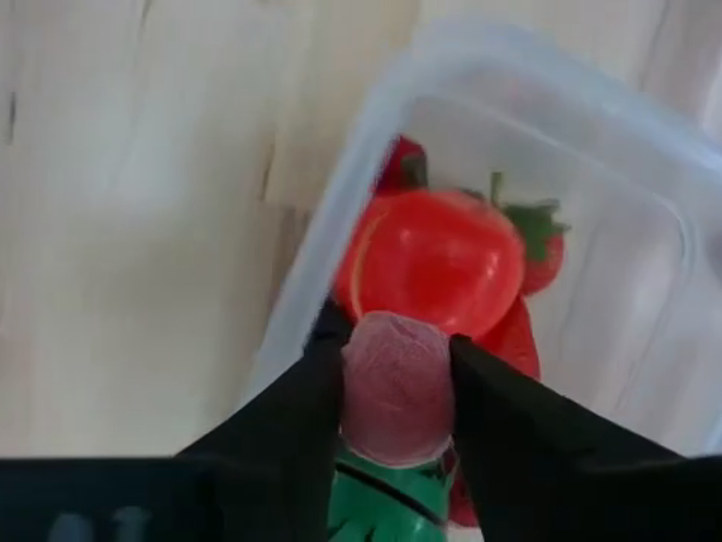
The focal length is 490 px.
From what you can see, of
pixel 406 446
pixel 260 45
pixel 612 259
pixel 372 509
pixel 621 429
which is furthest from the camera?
pixel 612 259

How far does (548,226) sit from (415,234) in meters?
0.069

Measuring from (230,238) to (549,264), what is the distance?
0.115 m

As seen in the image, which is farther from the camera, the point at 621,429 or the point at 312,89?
the point at 312,89

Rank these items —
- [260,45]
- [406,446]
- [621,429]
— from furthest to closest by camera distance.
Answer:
[260,45], [406,446], [621,429]

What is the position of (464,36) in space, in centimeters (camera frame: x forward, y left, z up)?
(17.4, -3.6, 8.3)

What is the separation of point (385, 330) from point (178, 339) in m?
0.100

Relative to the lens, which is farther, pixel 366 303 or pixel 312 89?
pixel 312 89

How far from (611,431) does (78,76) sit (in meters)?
0.166

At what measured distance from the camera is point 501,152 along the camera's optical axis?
0.186 m

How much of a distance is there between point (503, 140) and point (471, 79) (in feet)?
0.084

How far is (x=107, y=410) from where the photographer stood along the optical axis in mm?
168

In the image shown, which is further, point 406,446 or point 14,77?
point 14,77

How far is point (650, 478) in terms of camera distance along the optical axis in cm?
4.4

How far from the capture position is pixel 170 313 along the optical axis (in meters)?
0.167

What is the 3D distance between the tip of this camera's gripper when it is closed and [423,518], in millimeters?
57

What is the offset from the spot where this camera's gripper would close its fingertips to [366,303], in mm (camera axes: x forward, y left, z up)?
(31, 5, 11)

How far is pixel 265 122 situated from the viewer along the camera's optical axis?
0.163 m

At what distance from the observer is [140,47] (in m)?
0.149

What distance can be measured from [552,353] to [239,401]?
13.2 cm

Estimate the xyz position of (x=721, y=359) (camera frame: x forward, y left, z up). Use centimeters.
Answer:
(23.6, -17.2, -4.2)

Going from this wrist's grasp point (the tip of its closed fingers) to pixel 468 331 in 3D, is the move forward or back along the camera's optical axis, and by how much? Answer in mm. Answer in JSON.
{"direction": "forward", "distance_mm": 31}

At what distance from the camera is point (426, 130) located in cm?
17.7

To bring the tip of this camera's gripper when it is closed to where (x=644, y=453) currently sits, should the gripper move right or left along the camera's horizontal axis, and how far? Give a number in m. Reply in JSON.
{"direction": "right", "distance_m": 0.027}

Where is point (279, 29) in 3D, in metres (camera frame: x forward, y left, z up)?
(0.158, 0.027, 0.079)

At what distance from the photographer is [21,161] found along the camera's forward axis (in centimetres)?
14.7

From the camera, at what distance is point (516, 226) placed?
0.177m
